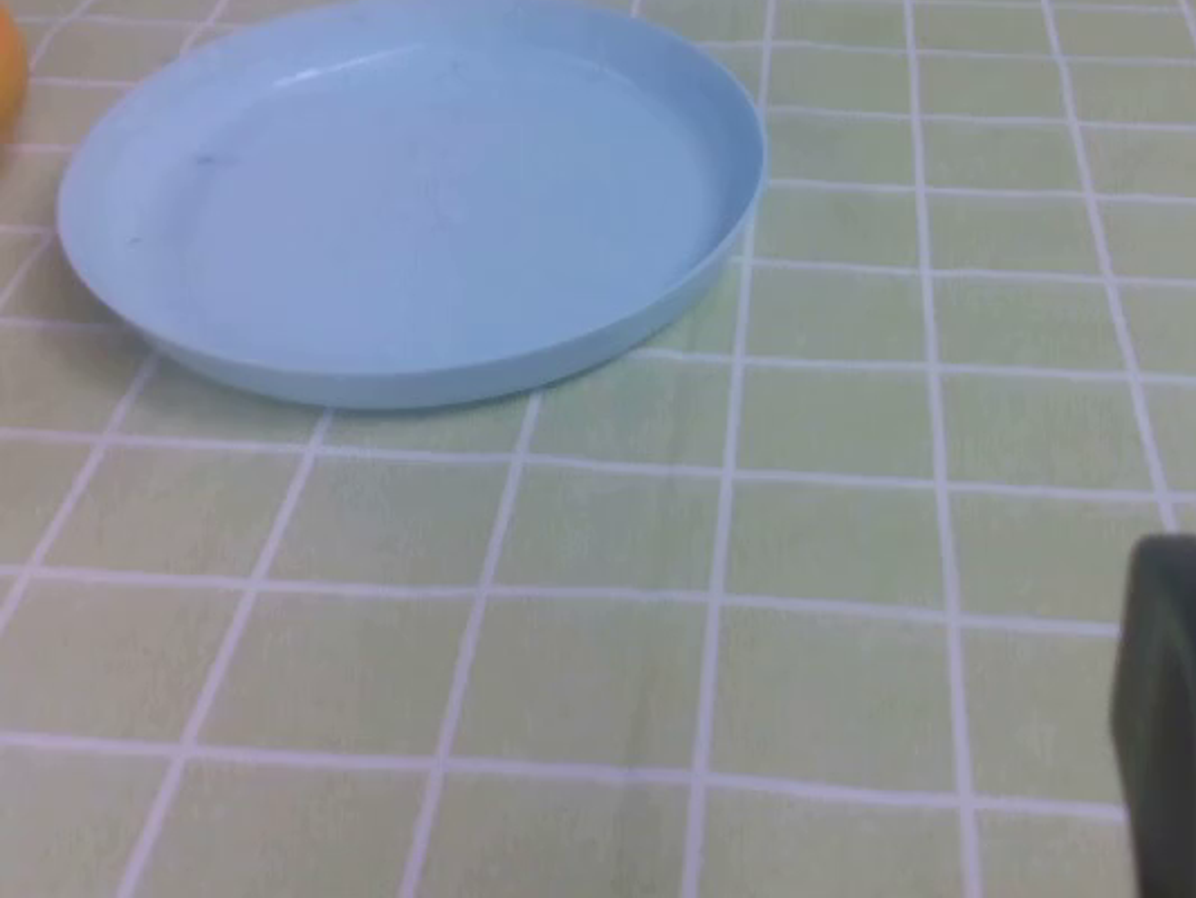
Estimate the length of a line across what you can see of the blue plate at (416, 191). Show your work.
True size ≈ 17.9 cm
Edges: (56, 212), (756, 194)
Apparent size = sqrt((756 - 56)^2 + (212 - 194)^2) = 700 px
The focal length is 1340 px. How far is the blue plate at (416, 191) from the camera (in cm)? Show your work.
Depth = focal length * true size / apparent size = 1340 * 17.9 / 700 = 34.3 cm
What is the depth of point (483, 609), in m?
0.28
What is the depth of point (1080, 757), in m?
0.26
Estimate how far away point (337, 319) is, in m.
0.34
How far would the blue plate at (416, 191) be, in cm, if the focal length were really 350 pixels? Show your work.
Depth = focal length * true size / apparent size = 350 * 17.9 / 700 = 8.9 cm
